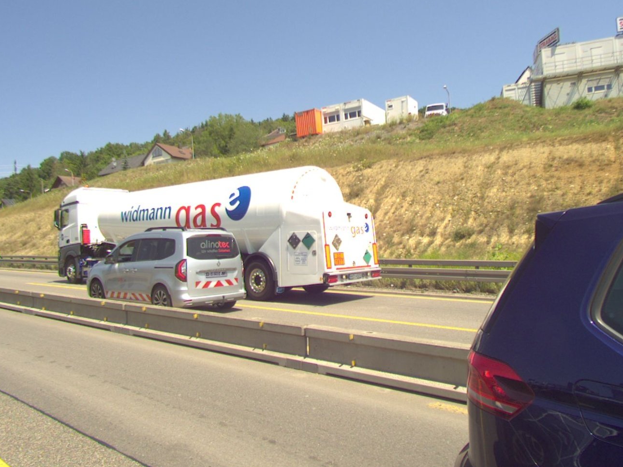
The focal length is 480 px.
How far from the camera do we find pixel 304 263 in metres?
11.4

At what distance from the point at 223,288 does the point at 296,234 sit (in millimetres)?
2820

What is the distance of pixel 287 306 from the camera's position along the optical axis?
36.8 feet

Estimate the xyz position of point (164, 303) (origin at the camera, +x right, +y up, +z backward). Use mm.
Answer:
(-2933, -1351, -9682)

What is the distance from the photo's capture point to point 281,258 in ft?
38.6

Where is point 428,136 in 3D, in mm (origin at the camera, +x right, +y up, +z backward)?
(9152, 7360, -37589)

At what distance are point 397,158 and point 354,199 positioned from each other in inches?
679

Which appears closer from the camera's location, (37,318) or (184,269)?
(184,269)

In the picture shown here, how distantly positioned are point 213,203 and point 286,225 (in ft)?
9.48

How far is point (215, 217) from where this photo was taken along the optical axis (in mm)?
13438

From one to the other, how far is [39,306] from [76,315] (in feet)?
5.66

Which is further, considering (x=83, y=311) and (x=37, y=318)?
(x=37, y=318)

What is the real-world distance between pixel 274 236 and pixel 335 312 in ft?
9.59

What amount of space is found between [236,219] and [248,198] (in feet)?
2.30

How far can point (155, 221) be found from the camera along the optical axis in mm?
15448

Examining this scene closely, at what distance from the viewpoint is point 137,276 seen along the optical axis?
10.3 m

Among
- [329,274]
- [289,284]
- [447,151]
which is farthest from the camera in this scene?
[447,151]

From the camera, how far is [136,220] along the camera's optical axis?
16.3 meters

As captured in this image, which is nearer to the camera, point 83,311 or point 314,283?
point 83,311

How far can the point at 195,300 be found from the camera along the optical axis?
9.02 metres

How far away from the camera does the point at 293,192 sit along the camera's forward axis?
11.6 meters

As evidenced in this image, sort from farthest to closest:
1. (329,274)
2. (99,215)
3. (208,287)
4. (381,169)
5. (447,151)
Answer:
(381,169) → (447,151) → (99,215) → (329,274) → (208,287)

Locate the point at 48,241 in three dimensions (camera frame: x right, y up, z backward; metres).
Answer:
(-24.27, -0.75, -45.06)
